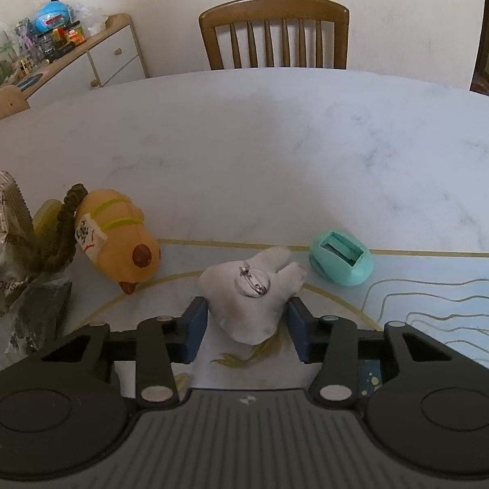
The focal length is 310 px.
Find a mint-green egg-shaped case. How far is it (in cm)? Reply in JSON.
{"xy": [341, 261], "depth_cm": 16.2}
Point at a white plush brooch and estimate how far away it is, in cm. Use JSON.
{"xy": [250, 298], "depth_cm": 13.2}
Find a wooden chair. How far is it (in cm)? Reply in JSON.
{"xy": [274, 9], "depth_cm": 71.1}
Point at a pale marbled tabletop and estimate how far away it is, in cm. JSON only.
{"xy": [291, 156], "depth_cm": 25.3}
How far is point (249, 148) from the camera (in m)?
0.267
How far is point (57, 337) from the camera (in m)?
0.170
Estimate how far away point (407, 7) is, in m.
0.689
